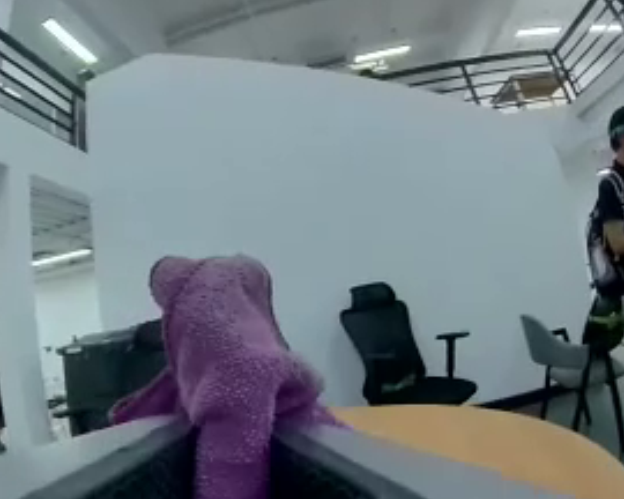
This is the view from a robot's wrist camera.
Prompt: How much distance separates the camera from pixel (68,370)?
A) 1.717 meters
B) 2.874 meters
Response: A)

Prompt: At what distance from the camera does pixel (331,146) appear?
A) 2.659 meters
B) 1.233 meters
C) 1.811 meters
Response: A)

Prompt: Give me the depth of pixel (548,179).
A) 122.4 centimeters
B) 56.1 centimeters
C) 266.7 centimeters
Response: C)

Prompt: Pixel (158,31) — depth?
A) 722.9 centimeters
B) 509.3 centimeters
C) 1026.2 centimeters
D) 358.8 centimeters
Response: B)

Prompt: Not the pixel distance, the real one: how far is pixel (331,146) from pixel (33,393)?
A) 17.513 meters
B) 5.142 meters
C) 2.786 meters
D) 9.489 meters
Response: C)

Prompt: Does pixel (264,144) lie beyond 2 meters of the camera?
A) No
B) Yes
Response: B)

